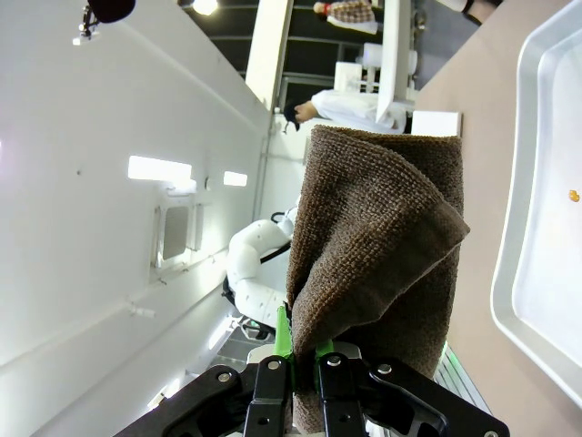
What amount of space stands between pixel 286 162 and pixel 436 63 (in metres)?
3.224

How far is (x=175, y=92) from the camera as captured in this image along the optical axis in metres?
2.817

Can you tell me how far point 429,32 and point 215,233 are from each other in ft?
11.732

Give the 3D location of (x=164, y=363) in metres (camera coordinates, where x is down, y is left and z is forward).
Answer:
(1.436, 1.318, 3.075)

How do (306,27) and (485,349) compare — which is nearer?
(485,349)

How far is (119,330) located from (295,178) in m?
3.946

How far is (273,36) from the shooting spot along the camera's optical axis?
5136mm

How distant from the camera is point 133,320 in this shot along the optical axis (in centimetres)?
253.2

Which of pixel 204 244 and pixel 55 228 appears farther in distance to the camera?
pixel 204 244

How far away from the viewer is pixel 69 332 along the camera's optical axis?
1.763 meters

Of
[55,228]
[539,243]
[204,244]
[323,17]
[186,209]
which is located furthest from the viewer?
[323,17]

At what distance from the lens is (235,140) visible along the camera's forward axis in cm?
448.9

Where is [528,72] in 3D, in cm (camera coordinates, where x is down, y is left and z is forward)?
(-19.3, -30.0, 31.0)

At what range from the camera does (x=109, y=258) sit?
220.1 cm

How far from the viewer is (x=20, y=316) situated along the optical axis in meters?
1.359

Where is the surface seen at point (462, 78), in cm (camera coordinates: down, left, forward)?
(-31.0, -36.3, 59.2)

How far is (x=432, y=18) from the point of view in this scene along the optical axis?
2.971 metres

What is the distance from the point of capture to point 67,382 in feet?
5.556

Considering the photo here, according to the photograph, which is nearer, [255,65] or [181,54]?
[181,54]

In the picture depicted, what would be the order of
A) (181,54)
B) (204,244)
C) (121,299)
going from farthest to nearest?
(204,244), (181,54), (121,299)

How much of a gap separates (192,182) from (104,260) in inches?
58.73

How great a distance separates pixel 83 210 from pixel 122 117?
0.755 meters

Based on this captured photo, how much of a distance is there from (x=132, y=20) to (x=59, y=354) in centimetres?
242.0
